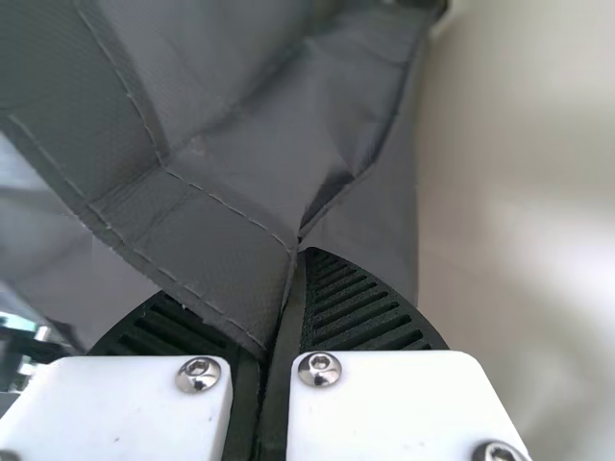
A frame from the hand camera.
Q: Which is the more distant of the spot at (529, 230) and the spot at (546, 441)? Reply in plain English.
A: Of the pair the spot at (529, 230) and the spot at (546, 441), the one farther out is the spot at (529, 230).
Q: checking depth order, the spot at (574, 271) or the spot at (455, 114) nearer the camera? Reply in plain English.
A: In the comparison between the spot at (574, 271) and the spot at (455, 114), the closer to the camera is the spot at (574, 271).
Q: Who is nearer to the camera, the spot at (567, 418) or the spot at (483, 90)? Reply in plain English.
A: Of the spot at (567, 418) and the spot at (483, 90), nearest the camera position is the spot at (567, 418).
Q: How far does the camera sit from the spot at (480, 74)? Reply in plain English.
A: The spot at (480, 74) is at a depth of 312mm.
